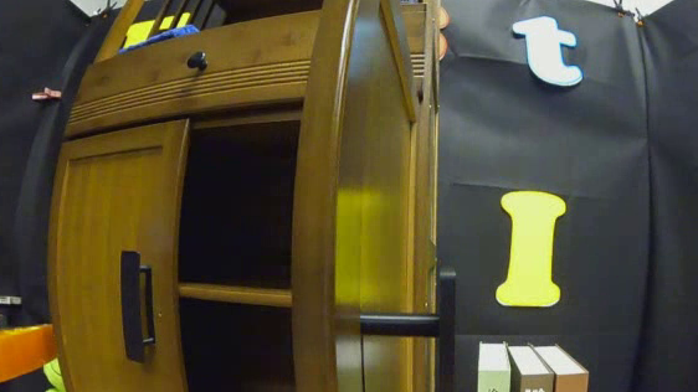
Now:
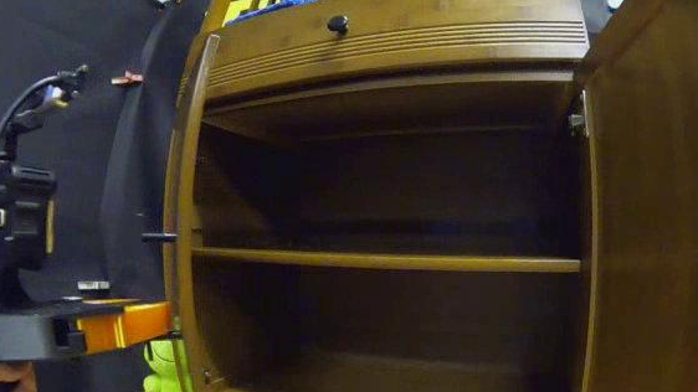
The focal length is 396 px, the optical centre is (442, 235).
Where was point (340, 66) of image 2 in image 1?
[194, 103]
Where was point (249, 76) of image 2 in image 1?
[120, 110]
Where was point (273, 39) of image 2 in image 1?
[147, 72]
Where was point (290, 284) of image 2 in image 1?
hidden
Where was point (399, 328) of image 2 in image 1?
[273, 355]
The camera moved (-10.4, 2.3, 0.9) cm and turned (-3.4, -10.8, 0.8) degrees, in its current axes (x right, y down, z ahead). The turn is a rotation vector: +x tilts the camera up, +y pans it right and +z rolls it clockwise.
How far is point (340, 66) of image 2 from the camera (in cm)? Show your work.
In image 1: (194, 103)
Lens distortion: too large to triangulate
Depth by eye ≈ 40.7 cm
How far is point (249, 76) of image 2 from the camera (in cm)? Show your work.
In image 1: (120, 110)
Lens distortion: too large to triangulate
Depth by eye ≈ 43.0 cm
